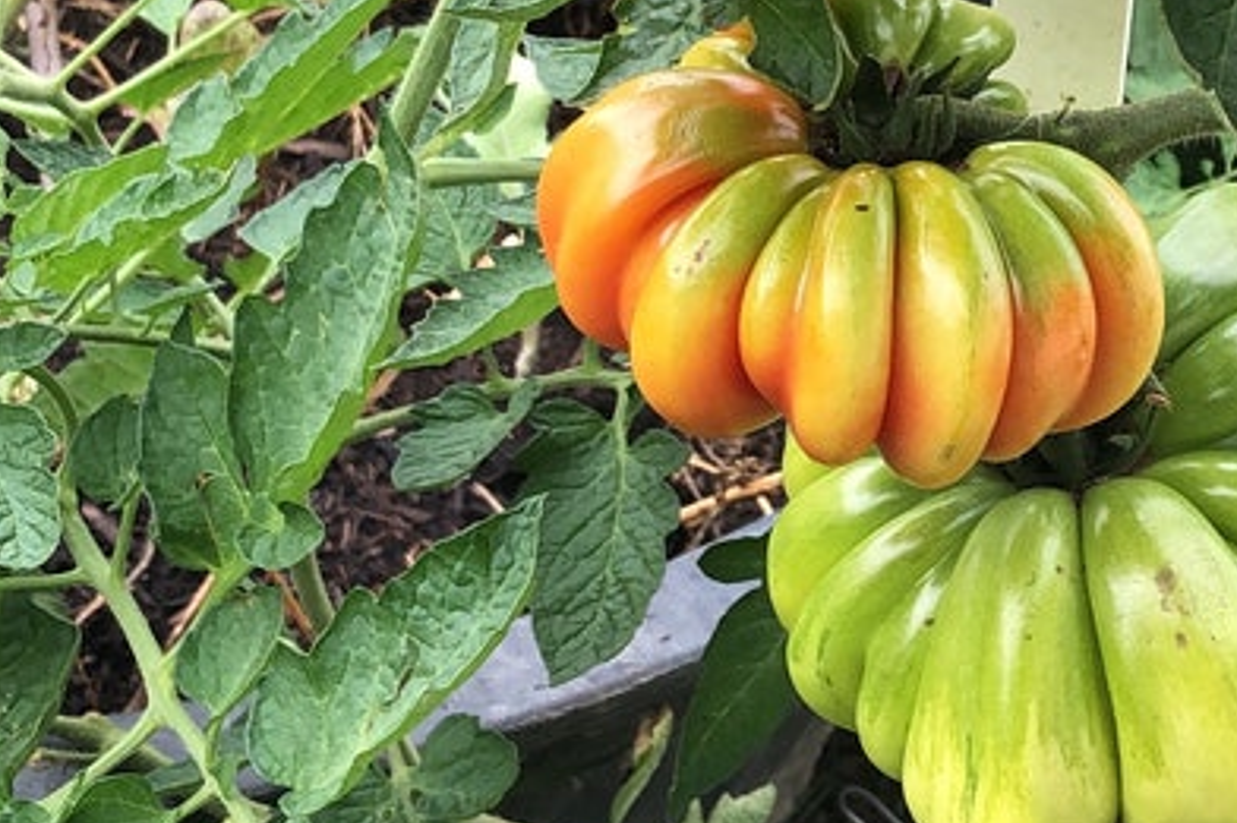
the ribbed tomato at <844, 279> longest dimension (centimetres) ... 8.3
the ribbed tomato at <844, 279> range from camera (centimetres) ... 39.2
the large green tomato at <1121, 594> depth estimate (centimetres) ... 42.7
